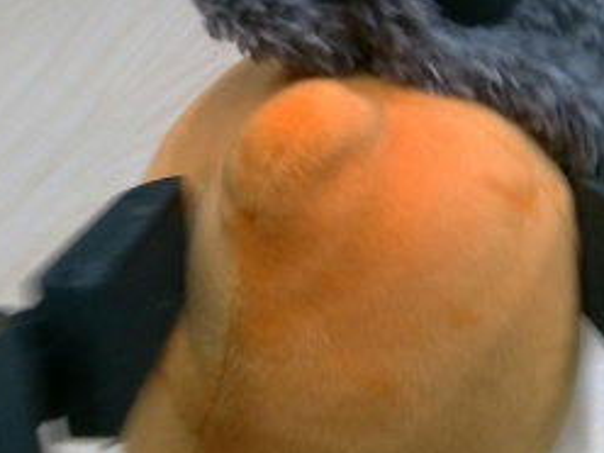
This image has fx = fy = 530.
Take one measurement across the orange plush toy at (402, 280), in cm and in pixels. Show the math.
True size ≈ 6.1 cm
Opposite edges: (191, 262), (577, 295)
Size in the image = √((577 - 191)² + (295 - 262)²) = 387 px
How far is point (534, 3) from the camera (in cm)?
10.2
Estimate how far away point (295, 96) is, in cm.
7.2
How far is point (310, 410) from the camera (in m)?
0.072
